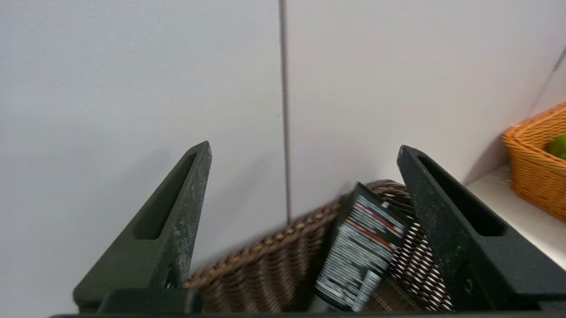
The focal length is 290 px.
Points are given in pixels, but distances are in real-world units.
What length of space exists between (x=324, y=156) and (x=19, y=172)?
0.187 metres

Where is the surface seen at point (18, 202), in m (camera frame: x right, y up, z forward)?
(-0.127, -0.020, 0.136)

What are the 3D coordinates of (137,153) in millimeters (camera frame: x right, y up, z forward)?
(-78, 4, 153)

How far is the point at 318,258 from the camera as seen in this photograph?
0.853 ft

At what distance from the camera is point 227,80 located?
156 mm

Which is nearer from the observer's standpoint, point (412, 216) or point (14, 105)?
point (14, 105)

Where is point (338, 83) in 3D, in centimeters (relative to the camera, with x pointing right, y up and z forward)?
(3.9, 5.4, 19.8)

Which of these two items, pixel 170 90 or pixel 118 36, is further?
pixel 170 90

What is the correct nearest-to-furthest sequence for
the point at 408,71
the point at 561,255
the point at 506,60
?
the point at 408,71 < the point at 506,60 < the point at 561,255

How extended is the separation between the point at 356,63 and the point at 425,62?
78mm

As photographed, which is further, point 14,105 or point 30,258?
point 30,258

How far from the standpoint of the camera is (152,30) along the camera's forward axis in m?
0.126

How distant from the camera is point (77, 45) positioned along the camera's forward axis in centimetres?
11.5

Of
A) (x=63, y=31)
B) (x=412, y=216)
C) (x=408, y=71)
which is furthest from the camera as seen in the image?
(x=412, y=216)

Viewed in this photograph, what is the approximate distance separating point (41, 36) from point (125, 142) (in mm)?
55

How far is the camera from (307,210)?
262mm

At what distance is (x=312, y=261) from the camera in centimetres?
26.7

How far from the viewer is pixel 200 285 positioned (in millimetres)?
209

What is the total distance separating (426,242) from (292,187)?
14.4cm

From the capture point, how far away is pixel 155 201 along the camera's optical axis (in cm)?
9.1

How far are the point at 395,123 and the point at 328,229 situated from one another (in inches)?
4.50

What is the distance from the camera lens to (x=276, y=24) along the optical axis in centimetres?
15.3

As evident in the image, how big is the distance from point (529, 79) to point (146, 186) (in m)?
0.448
